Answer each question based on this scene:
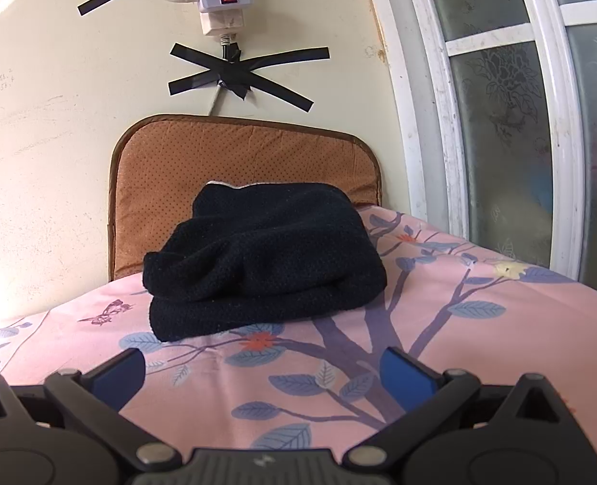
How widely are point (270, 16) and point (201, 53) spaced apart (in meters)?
0.105

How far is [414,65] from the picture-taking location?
1.444ft

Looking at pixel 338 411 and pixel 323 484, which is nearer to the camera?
pixel 323 484

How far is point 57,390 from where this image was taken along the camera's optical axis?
0.067 metres

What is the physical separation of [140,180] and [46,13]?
0.263 meters

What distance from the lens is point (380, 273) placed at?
0.235m

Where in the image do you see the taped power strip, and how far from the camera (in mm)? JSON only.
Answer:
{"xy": [221, 6], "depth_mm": 315}

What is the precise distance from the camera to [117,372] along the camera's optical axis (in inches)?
3.90

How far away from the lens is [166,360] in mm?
207

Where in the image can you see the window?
(509,101)

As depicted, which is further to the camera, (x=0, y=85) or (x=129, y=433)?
(x=0, y=85)

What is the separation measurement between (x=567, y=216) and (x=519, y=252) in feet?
0.408

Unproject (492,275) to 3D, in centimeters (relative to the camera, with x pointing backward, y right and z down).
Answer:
(-24.2, 14.8, 2.2)

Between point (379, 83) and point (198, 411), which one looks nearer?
point (198, 411)

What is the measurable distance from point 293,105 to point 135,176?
0.682 feet

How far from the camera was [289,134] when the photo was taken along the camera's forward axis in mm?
415

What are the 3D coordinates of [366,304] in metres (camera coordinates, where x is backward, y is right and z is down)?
(-0.236, 0.046, 0.041)

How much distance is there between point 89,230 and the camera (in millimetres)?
364

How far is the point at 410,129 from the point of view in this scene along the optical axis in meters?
0.464
